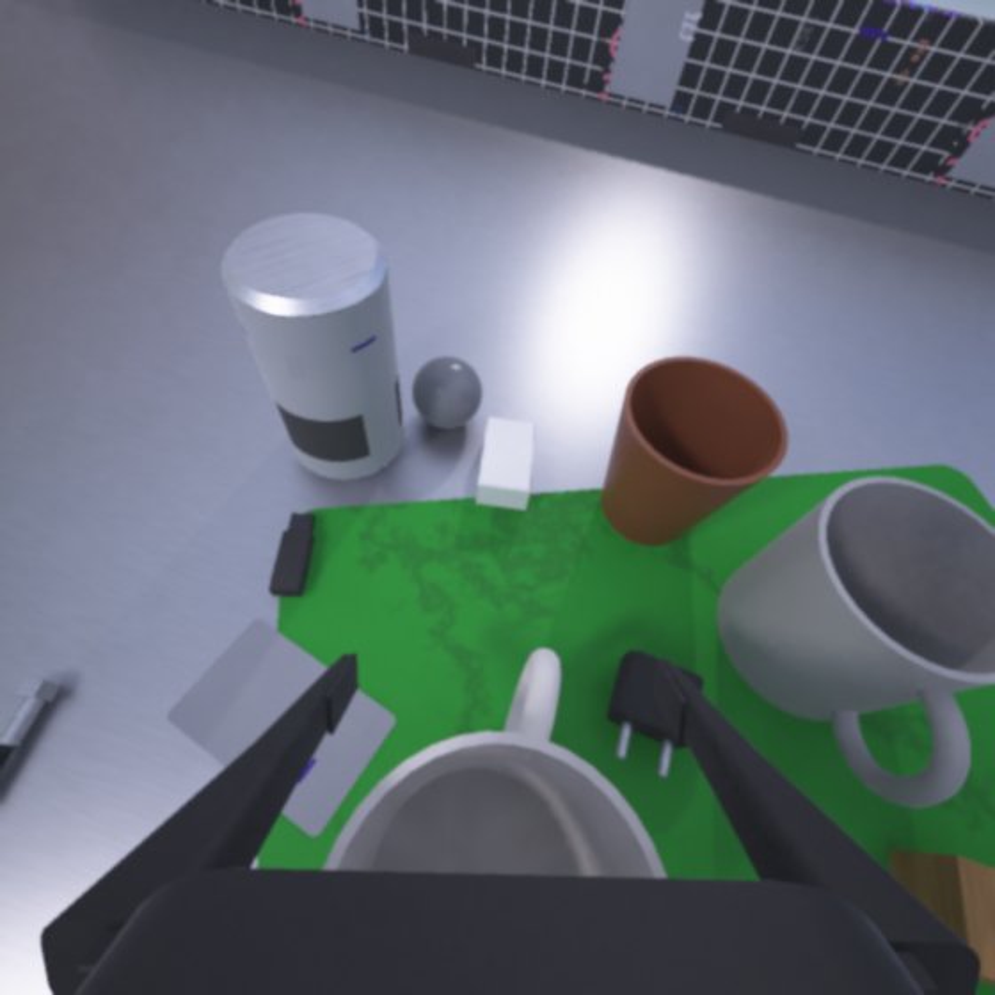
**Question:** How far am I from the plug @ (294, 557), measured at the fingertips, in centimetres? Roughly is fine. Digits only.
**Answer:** 14

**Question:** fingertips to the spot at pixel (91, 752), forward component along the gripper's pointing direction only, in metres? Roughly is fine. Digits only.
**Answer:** 0.03

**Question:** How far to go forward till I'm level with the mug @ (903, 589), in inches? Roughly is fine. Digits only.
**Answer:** 3

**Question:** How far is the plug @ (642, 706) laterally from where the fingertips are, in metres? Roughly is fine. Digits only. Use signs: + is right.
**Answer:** 0.06

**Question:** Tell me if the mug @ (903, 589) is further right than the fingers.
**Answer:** yes

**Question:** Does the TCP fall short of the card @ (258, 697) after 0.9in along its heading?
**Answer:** yes

